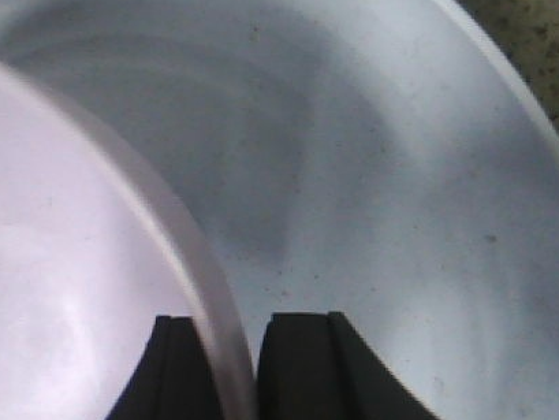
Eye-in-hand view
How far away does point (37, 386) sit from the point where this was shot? Point (37, 386) sits about 162 mm away.
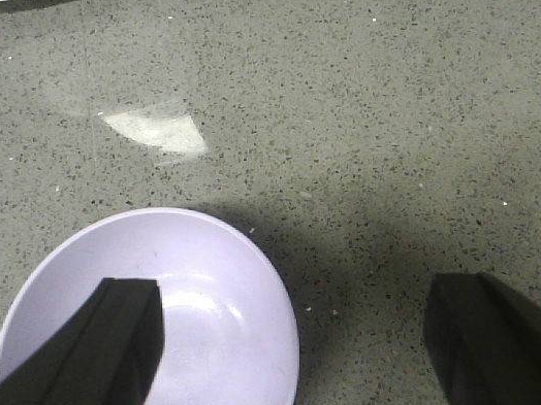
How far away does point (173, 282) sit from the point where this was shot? Point (173, 282) sits about 274 mm away.
